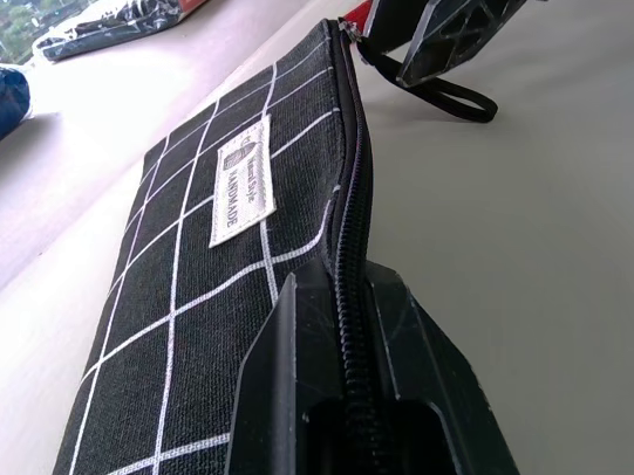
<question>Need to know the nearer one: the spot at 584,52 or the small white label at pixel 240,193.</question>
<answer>small white label at pixel 240,193</answer>
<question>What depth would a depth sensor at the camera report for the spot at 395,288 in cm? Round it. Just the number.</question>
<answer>8</answer>
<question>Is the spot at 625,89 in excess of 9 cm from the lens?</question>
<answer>Yes</answer>
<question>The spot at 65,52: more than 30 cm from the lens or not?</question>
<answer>Yes</answer>
